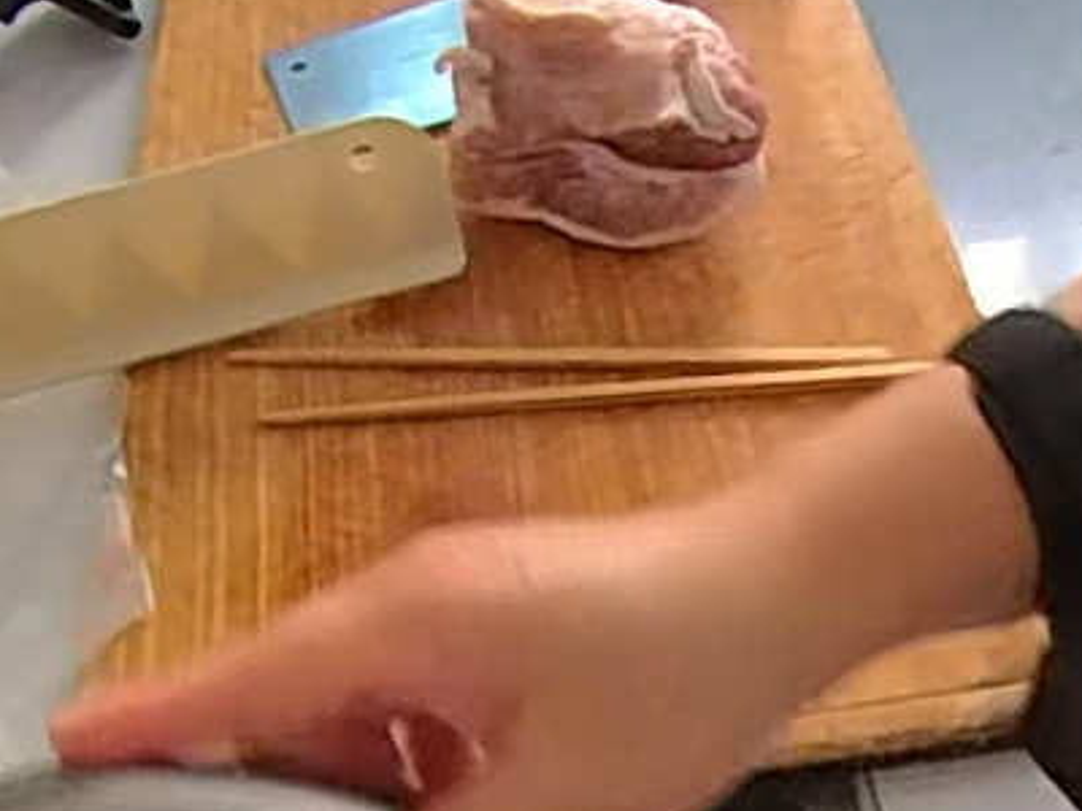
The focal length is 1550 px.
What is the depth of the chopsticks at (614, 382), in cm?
59.6
